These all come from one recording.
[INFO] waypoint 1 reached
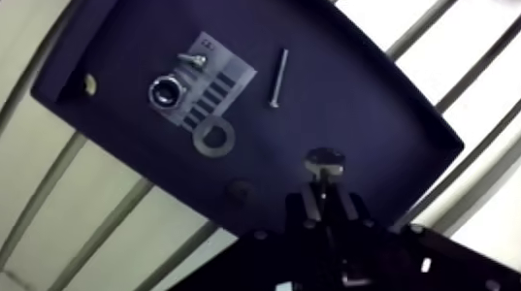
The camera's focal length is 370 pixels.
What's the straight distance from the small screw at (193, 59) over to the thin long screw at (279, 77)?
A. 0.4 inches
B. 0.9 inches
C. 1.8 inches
C
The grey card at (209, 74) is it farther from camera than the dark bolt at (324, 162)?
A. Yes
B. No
A
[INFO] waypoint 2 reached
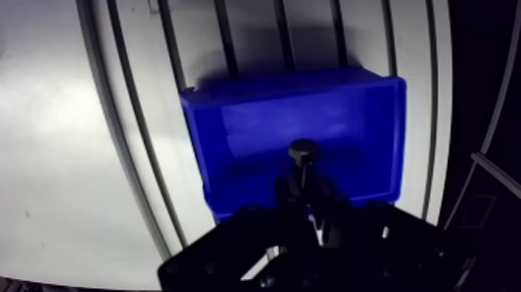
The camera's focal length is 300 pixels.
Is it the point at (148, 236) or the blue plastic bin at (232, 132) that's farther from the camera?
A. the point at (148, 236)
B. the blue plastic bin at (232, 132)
A
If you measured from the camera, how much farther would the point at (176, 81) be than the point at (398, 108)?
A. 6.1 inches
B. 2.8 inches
B
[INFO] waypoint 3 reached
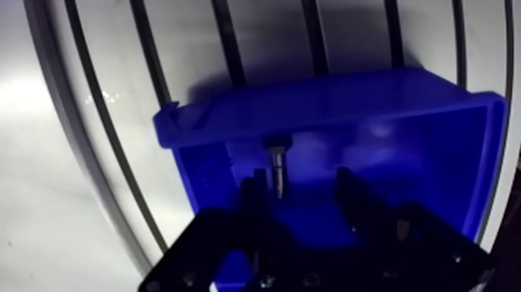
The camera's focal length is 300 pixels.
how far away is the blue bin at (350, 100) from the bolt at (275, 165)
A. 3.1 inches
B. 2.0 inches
A
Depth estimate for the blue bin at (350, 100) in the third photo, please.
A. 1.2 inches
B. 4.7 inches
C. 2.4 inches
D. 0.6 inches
B
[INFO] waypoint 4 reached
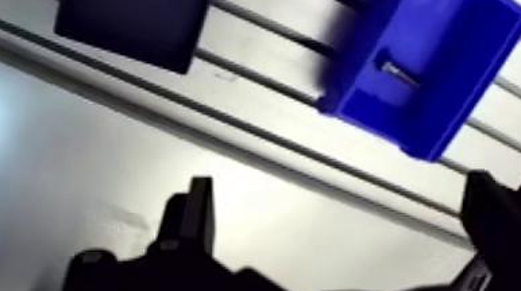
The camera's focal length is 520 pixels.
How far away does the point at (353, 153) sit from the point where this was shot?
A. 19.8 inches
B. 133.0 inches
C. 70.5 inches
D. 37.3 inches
A
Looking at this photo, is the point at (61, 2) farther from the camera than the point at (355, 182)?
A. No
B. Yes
A
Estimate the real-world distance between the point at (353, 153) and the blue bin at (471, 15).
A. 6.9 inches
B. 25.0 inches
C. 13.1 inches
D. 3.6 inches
A
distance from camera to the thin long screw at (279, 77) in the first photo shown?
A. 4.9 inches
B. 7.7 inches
B
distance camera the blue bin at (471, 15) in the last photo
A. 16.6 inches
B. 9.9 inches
A
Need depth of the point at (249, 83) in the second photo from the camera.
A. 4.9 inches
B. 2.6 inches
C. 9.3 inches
C
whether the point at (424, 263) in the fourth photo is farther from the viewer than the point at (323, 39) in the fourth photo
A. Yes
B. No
A
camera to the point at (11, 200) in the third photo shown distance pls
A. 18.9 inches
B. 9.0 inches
B
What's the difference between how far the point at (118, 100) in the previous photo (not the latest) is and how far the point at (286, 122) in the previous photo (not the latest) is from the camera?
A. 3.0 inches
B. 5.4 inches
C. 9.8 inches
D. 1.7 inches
A
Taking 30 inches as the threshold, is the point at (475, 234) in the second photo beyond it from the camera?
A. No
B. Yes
B
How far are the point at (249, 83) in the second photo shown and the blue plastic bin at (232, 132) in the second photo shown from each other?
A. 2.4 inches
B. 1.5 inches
A
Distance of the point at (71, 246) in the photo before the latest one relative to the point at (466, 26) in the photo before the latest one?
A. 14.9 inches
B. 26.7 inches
A
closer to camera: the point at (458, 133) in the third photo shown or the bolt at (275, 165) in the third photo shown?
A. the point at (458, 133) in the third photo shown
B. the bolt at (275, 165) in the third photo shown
A
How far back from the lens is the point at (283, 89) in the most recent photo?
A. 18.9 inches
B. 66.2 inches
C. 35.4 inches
A
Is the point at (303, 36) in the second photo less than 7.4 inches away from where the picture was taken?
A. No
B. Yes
A
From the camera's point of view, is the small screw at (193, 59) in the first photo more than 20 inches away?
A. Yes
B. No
B
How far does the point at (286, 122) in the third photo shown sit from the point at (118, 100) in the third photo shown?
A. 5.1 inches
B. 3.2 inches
A
